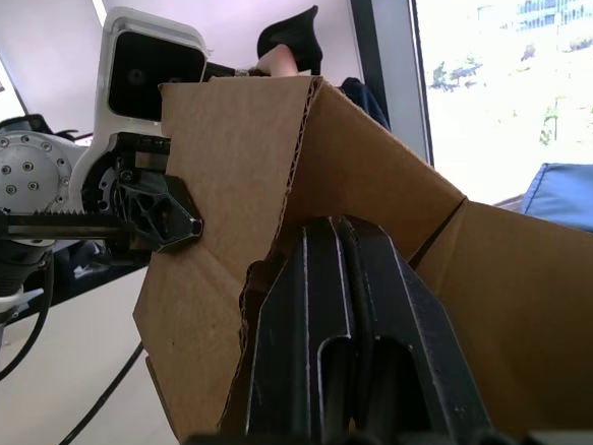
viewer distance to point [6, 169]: 23.9 cm
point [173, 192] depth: 13.3 cm
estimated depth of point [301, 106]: 8.0 cm
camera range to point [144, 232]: 15.0 cm
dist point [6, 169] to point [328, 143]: 23.3 cm
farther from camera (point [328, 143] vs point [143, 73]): point [143, 73]
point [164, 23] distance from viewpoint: 18.3 cm
